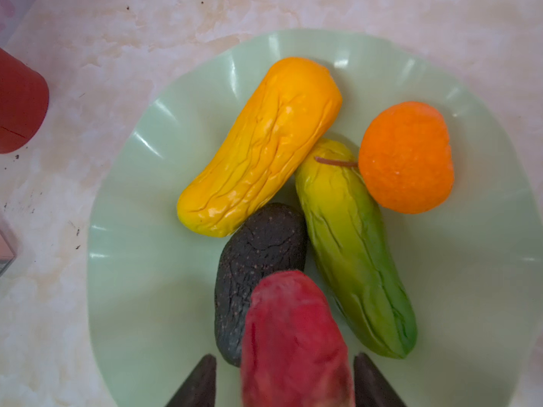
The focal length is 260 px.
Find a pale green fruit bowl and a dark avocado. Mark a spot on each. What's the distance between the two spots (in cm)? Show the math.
Pale green fruit bowl: at (117, 231), depth ≈ 15.2 cm
Dark avocado: at (254, 255), depth ≈ 14.0 cm
Gap in the image plane ≈ 8.4 cm
Depth gap = 15.2 - 14.0 = 1.2 cm
Straight-line distance = sqrt(gap in the image plane^2 + depth gap^2) = sqrt(8.4^2 + 1.2^2) = 8.5 cm
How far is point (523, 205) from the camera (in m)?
0.11
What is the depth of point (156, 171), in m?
0.17
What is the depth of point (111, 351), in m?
0.13
